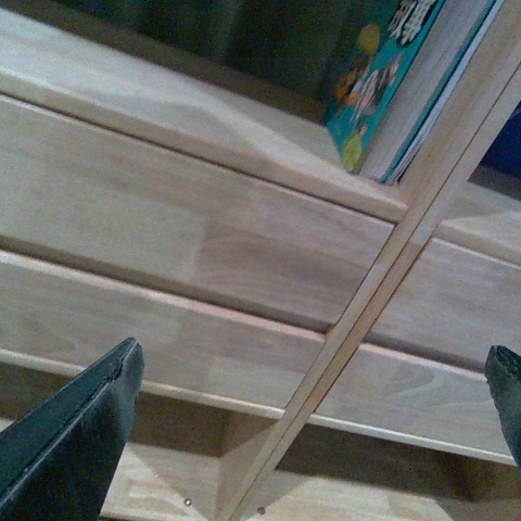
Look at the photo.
Estimate the distance between the camera and the teal book at (389,42). Give it in meters.
0.402
how far sideways is the teal book at (389,42) from the tool tip
Give it in meters. Positive means left.
-0.099
